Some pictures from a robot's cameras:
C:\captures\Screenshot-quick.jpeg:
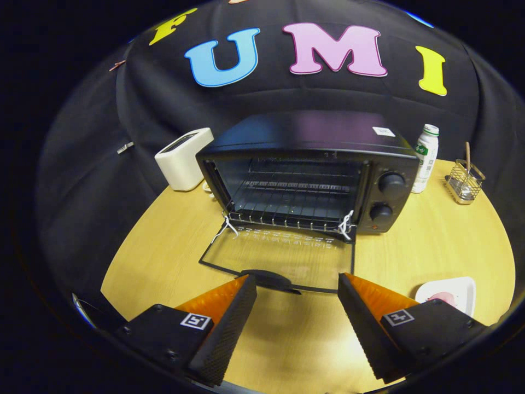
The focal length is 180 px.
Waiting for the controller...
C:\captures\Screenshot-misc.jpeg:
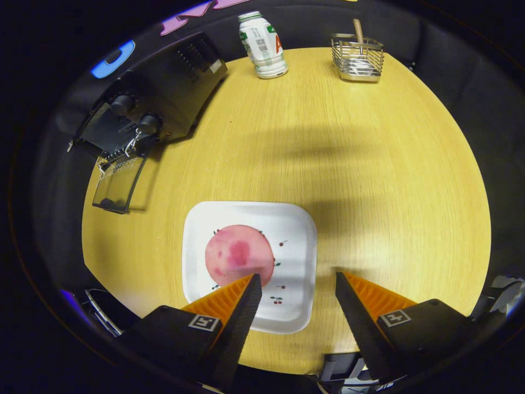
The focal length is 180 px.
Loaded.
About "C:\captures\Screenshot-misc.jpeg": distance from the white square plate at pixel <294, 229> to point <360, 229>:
6.7 cm
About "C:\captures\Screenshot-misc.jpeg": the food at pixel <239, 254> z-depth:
18.6 cm
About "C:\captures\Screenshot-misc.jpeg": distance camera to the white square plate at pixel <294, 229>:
17.5 cm
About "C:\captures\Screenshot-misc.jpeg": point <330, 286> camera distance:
14.4 cm
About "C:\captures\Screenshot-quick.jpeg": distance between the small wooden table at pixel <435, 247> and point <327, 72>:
69.6 cm
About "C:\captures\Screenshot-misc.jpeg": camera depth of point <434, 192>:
12.5 cm
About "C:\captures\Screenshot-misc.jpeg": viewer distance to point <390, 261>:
12.8 cm
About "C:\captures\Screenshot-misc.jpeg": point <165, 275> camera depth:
23.2 cm
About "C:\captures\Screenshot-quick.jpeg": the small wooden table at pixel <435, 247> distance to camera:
21.0 cm
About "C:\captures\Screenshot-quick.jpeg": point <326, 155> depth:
20.5 cm
